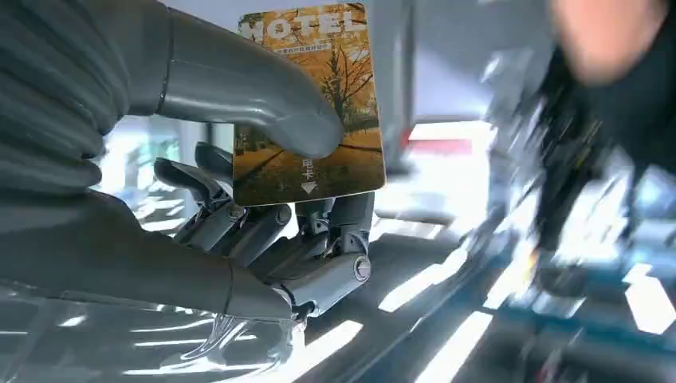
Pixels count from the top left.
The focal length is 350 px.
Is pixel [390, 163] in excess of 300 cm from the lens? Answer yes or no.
no
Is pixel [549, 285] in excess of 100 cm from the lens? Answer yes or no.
yes
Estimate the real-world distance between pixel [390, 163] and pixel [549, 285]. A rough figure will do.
approx. 125 cm
